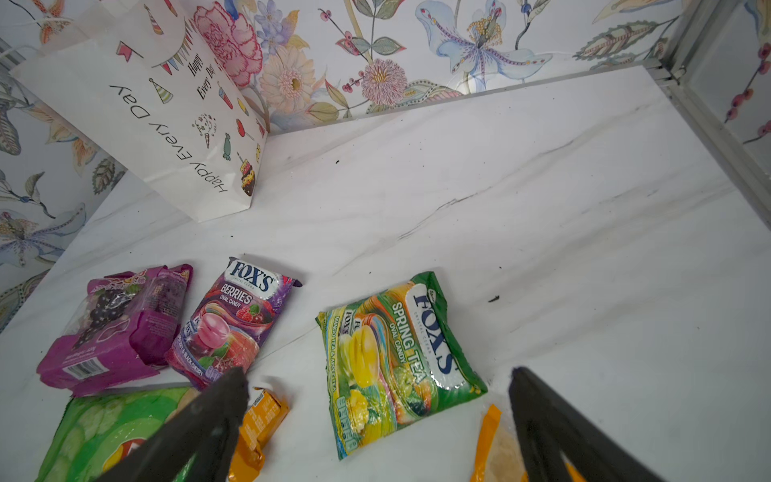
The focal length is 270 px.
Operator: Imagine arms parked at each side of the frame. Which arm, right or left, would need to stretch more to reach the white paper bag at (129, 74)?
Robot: right
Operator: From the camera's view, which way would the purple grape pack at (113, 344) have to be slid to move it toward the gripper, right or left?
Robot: right
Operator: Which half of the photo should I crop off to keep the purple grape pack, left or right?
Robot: right
